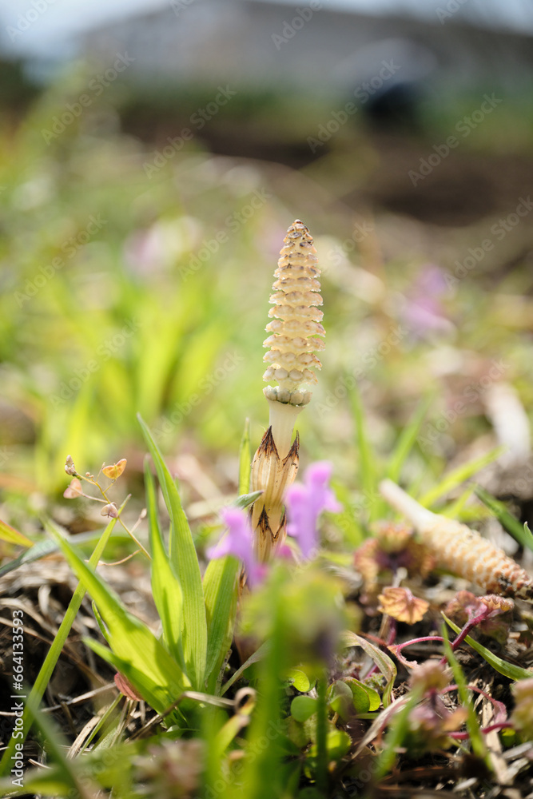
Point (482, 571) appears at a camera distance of 13.4 cm.
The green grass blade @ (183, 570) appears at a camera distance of 11.9 cm.
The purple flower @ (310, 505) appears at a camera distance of 10.4 cm.
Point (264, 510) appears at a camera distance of 12.1 cm.
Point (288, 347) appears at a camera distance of 11.3 cm.
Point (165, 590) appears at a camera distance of 12.0 cm.
